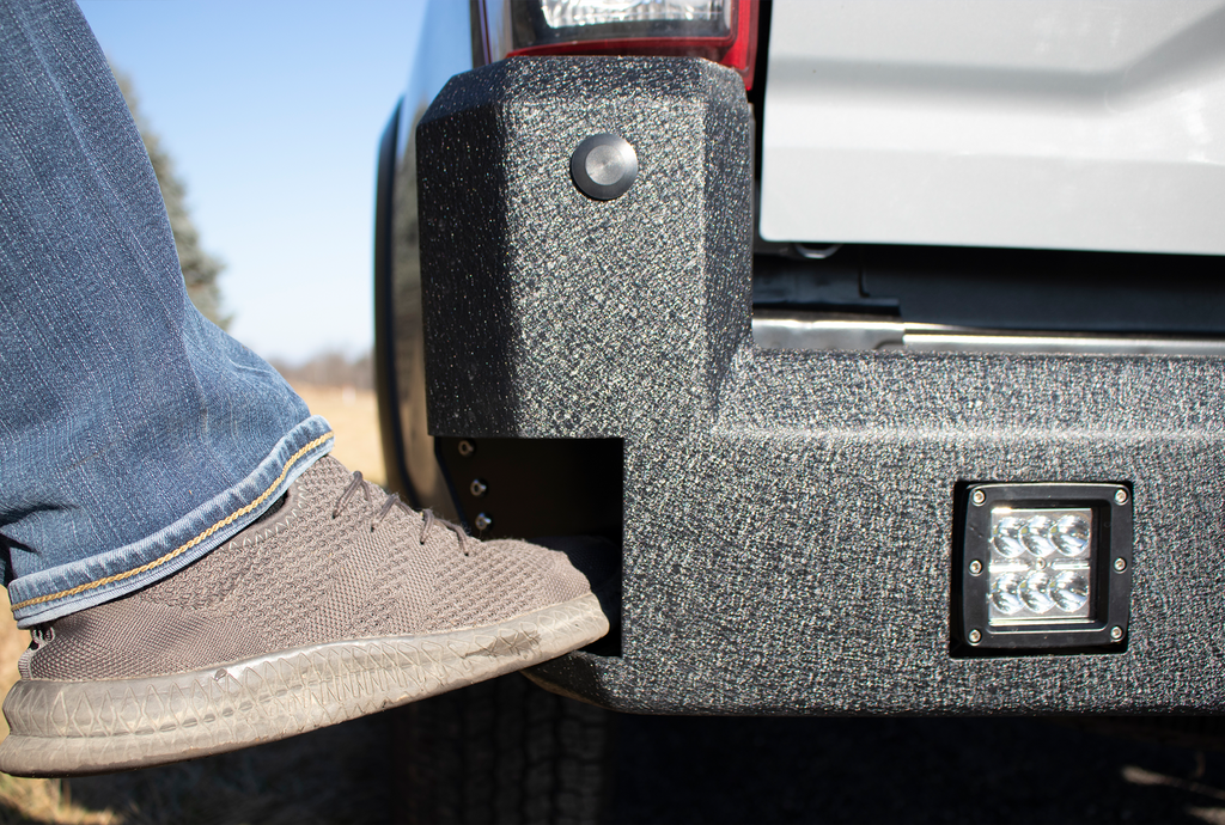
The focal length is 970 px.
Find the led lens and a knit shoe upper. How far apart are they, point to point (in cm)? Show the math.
Led lens: pixel (1038, 566), depth ≈ 49.7 cm
Knit shoe upper: pixel (311, 588), depth ≈ 49.3 cm
Offset across the image ≈ 37.1 cm
Depth offset = 49.7 - 49.3 = 0.4 cm
Total distance = √(offset across the image² + depth offset²) = √(37.1² + 0.4²) = 37.1 cm
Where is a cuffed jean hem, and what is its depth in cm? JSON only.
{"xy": [172, 537], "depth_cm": 46.9}
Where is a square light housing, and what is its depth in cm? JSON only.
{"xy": [1042, 568], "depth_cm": 49.8}
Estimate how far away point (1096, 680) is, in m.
0.50
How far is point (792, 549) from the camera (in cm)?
48.1
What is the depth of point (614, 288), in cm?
47.6
